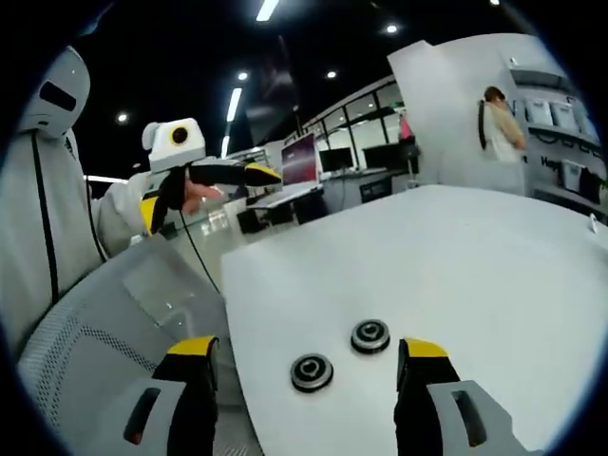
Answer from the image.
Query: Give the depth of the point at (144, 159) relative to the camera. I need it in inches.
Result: The depth is 127.4 in.
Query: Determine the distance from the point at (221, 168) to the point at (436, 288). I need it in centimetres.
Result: Just about 34.0 cm.
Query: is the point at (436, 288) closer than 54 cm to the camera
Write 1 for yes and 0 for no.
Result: 1
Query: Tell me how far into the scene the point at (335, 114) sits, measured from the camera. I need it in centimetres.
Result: Its depth is about 350.9 cm.
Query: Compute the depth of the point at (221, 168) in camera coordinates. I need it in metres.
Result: Depth: 0.217 m.
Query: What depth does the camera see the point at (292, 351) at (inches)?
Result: Approximately 8.5 in.
